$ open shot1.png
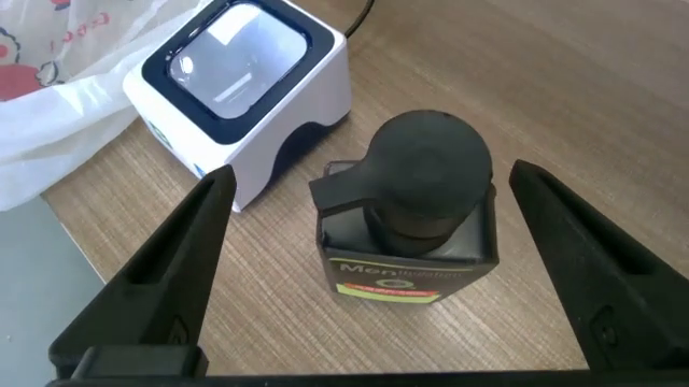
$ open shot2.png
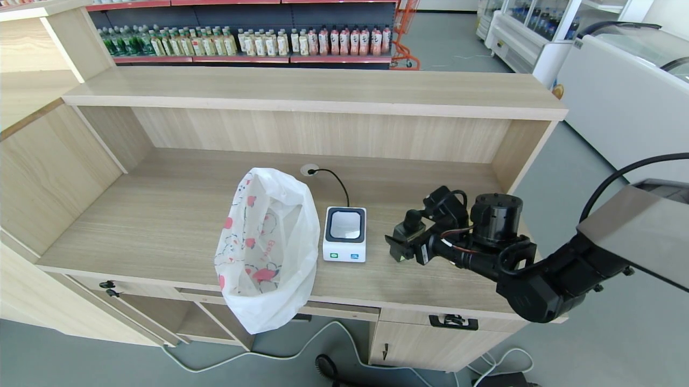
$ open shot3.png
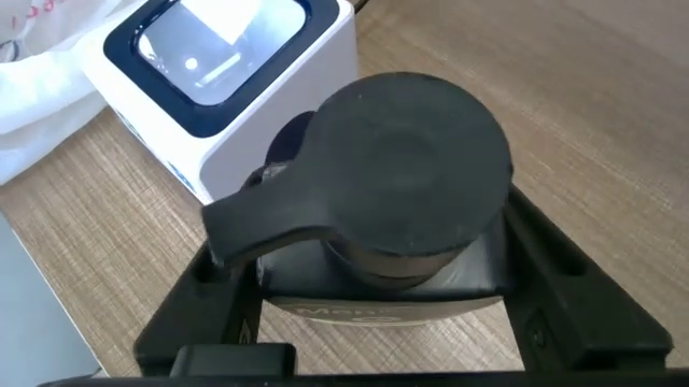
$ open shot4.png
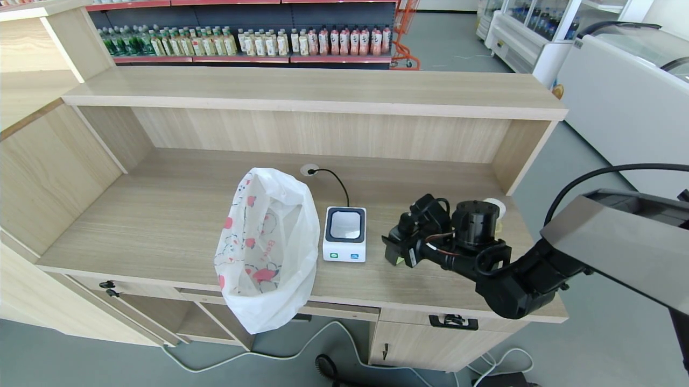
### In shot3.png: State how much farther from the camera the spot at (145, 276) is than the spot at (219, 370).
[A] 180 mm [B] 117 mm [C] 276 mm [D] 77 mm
B

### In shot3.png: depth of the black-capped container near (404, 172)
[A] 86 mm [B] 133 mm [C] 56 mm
C

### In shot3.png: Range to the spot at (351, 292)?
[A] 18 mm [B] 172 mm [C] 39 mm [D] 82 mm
D

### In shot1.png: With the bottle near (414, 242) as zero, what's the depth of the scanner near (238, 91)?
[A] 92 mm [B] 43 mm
A

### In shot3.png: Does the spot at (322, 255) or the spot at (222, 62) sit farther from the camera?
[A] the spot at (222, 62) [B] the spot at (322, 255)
A

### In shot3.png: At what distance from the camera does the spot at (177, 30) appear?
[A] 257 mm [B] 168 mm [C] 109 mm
B

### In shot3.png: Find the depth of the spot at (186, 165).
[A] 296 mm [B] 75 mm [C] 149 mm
C

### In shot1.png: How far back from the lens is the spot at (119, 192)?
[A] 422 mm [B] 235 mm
B

